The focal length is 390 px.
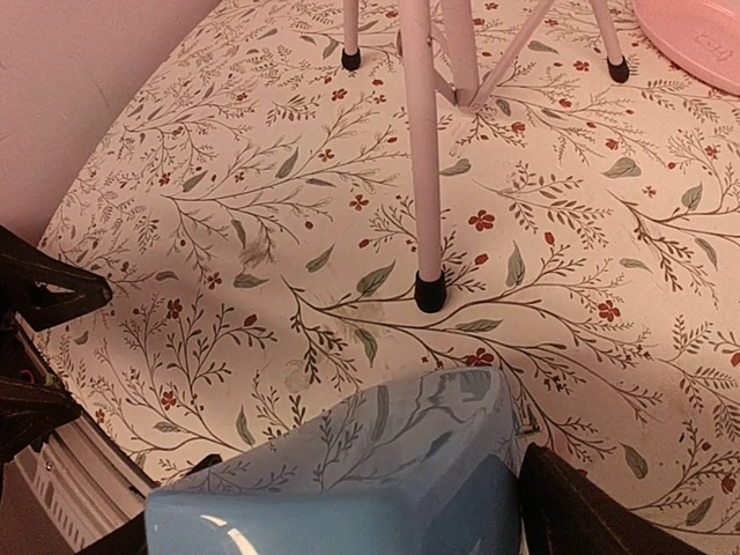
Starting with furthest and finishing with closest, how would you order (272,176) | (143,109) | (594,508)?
1. (143,109)
2. (272,176)
3. (594,508)

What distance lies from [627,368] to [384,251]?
0.178 m

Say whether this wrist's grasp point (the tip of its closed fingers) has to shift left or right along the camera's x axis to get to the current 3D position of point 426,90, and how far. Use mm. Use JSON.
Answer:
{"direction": "right", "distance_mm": 22}

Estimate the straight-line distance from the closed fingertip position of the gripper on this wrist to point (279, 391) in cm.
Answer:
17.3

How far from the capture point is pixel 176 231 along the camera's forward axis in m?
0.342

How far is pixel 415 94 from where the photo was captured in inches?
6.10

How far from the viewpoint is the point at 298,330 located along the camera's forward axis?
0.267m

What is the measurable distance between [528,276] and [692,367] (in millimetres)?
126

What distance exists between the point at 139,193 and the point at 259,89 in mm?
180

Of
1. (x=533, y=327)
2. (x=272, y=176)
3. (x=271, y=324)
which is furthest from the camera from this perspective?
(x=272, y=176)

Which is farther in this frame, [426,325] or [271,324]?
[271,324]

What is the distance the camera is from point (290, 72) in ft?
1.296

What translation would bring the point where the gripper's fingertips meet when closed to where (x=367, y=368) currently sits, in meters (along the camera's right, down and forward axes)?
(-0.004, 0.006, 0.150)

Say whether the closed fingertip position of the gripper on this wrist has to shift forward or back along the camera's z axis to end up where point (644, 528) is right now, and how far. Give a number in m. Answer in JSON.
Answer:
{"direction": "back", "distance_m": 0.043}

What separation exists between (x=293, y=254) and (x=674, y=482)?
30.5cm

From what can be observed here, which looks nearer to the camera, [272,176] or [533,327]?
[533,327]

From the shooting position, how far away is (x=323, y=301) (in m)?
0.271

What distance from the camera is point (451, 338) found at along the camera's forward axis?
23.7cm

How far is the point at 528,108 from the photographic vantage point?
29.1 centimetres

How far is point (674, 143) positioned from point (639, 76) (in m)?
0.085

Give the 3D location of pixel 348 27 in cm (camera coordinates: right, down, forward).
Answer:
(-2.0, -21.9, 30.1)

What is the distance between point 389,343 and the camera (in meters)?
0.246

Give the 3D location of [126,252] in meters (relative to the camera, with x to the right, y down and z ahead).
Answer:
(-0.254, -0.023, 0.354)

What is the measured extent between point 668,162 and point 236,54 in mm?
511

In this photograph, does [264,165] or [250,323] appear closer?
[250,323]

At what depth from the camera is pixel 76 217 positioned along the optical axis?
1.367ft

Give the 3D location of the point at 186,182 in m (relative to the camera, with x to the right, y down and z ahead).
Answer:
(-0.190, -0.095, 0.366)
